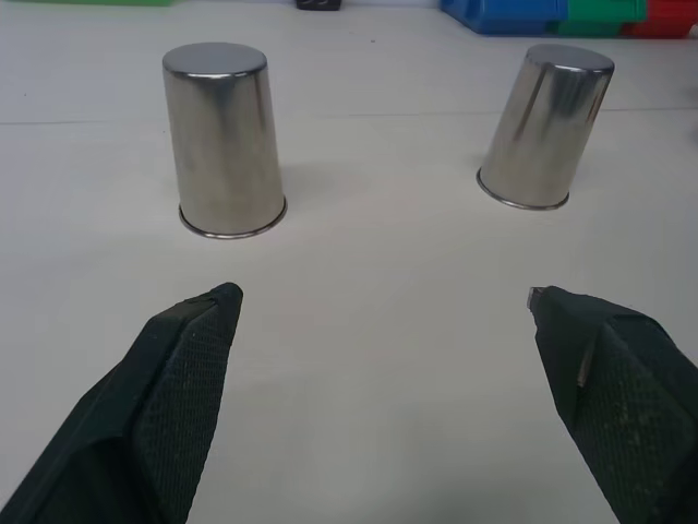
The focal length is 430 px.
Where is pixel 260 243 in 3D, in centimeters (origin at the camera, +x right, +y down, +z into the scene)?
(-4.9, -1.0, 23.2)

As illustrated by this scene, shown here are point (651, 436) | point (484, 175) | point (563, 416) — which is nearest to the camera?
point (651, 436)

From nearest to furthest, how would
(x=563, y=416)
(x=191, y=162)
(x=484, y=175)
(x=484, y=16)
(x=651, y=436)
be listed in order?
(x=651, y=436) < (x=563, y=416) < (x=191, y=162) < (x=484, y=175) < (x=484, y=16)

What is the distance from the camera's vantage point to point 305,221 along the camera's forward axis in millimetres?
248

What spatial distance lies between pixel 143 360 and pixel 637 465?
0.077 m

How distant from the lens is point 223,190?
223 millimetres

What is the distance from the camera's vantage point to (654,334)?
69 mm

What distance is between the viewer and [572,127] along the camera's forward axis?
24.8cm

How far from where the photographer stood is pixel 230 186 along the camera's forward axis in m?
0.223

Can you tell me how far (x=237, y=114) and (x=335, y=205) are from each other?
3.24 inches

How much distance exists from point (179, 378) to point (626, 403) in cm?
7.0

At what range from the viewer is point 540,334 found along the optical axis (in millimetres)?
96

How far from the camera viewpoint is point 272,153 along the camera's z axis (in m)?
0.227

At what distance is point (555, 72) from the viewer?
0.761ft

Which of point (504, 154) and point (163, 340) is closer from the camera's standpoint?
point (163, 340)

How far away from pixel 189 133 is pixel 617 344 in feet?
0.637

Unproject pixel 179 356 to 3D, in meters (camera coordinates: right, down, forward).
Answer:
(-0.028, 0.015, 0.069)

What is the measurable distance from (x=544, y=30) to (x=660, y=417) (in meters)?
0.668

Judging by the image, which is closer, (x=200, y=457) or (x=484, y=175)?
(x=200, y=457)

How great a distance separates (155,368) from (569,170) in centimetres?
27.1

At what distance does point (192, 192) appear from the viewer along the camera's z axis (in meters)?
0.221

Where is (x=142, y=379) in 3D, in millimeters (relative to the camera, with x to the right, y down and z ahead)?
(-31, 17, 63)
